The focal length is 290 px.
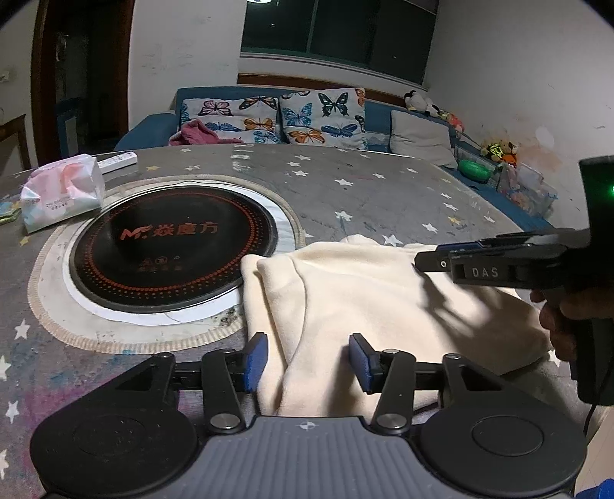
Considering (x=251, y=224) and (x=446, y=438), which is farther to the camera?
(x=251, y=224)

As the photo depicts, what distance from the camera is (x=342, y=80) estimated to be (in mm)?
2135

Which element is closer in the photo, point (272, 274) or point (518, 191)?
point (272, 274)

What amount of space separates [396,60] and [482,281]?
3.18 m

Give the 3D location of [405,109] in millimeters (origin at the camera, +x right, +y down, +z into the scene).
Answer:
(778, -1322, 1979)

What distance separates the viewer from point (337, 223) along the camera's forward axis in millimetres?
331

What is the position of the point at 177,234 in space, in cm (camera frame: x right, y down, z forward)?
(-14.1, -3.9, 27.9)

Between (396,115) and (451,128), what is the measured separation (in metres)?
0.60

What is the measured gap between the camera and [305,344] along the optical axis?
163 mm

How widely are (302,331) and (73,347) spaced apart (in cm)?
17.1

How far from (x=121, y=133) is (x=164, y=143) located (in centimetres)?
81.6

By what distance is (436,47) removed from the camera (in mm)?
2148

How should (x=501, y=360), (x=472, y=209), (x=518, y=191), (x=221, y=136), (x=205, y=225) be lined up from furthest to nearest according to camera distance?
(x=518, y=191) → (x=221, y=136) → (x=472, y=209) → (x=205, y=225) → (x=501, y=360)

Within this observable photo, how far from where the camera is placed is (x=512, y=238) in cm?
20.6

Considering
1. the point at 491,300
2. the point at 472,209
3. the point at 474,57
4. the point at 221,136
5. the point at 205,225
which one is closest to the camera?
the point at 491,300

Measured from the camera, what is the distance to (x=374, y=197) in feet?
1.37

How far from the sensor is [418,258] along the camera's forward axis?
24.5 centimetres

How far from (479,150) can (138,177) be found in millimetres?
2486

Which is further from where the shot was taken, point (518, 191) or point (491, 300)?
point (518, 191)

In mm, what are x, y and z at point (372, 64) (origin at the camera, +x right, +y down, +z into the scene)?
(634, -2095, 2292)

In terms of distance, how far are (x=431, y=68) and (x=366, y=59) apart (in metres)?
0.76

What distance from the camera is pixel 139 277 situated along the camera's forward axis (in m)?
0.22

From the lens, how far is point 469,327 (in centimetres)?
19.8
